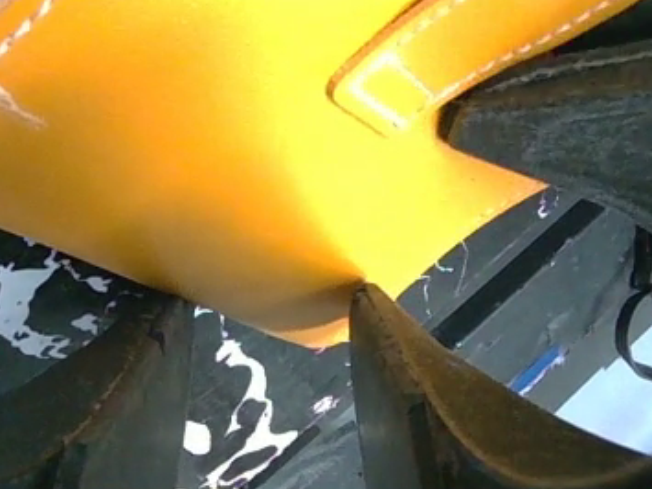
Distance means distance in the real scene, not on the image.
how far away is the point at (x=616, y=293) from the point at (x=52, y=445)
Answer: 29 cm.
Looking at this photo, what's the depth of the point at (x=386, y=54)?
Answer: 10 cm.
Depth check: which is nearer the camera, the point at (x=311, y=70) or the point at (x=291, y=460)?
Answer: The point at (x=311, y=70).
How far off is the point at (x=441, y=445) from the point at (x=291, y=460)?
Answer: 17 cm.
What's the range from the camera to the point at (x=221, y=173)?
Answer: 11 cm.
